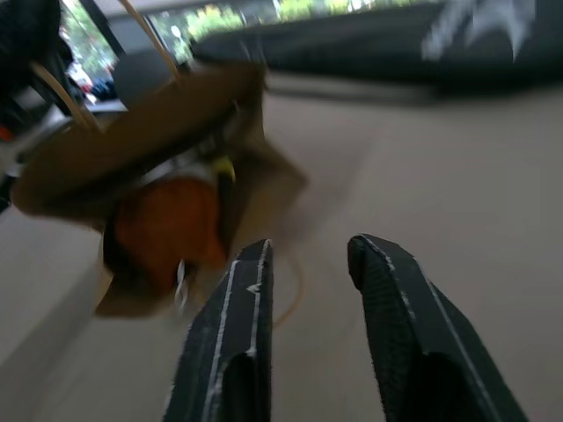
What's the distance from my viewpoint to point (388, 247)?
a) 16.1 centimeters
b) 8.4 centimeters
b
Distance between point (388, 247) and point (387, 312) please
a) 1.7 centimeters
b) 3.2 centimeters
a
Which object lies further away from the lens, point (269, 272) or point (43, 49)?
a) point (43, 49)
b) point (269, 272)
a
Tell me the distance from the viewpoint to point (420, 272).
a) 7.3 centimeters
b) 12.7 centimeters
a
What's the camera's distance to point (417, 312)?
a) 43.5 centimeters
b) 6.4 centimeters
c) 12.1 centimeters
d) 23.0 centimeters
b
how far away is point (252, 256) from the camera in this shot
a) 8.3 centimeters
b) 11.8 centimeters
c) 5.8 centimeters
a
How far does point (387, 312) lie from the point of view of this shot?
a) 69.6 centimeters
b) 15.4 centimeters
c) 7.2 centimeters
d) 32.7 centimeters
c
